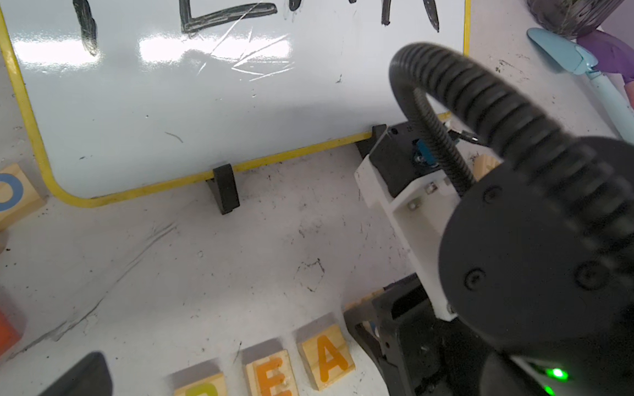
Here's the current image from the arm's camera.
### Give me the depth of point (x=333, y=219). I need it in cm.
31.4 centimeters.

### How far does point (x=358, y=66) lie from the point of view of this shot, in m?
0.296 meters.

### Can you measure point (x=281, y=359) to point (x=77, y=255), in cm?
15.0 centimeters.

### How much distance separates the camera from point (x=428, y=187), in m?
0.191 meters.

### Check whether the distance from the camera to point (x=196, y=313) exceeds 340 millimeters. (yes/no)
No.

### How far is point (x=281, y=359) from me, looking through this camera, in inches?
9.9 inches.

